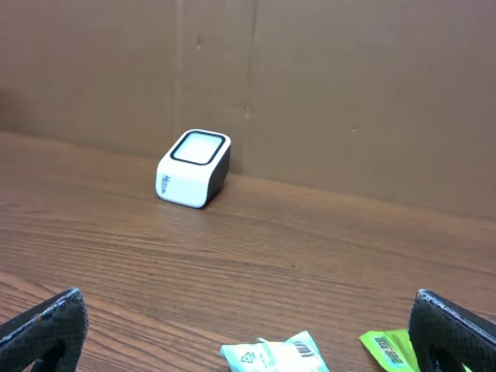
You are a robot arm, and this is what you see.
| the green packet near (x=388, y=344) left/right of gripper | right |
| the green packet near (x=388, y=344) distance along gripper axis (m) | 0.145 |
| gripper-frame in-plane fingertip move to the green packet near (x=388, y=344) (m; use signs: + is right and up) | 0.129, -0.188 |
